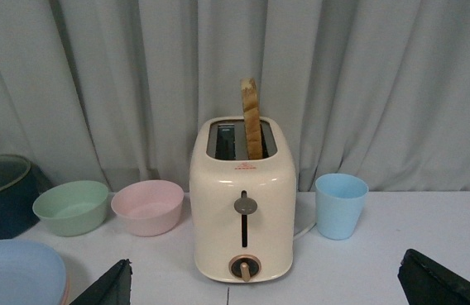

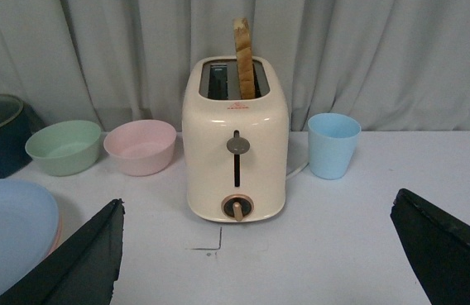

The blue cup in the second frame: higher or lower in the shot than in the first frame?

higher

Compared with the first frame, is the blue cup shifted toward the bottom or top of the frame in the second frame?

top

